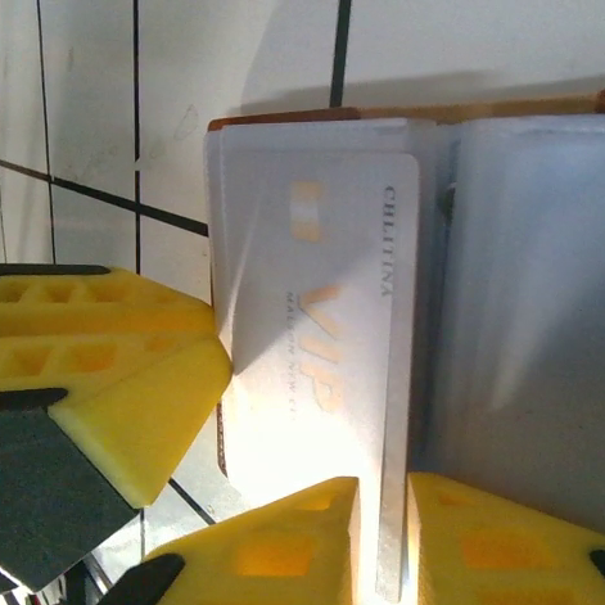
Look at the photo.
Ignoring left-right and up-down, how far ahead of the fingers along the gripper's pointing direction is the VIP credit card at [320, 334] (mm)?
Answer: 23 mm.
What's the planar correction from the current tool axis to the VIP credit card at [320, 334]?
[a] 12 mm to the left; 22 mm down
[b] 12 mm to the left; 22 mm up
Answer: [b]
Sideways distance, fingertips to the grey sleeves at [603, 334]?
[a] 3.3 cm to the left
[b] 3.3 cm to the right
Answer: [b]
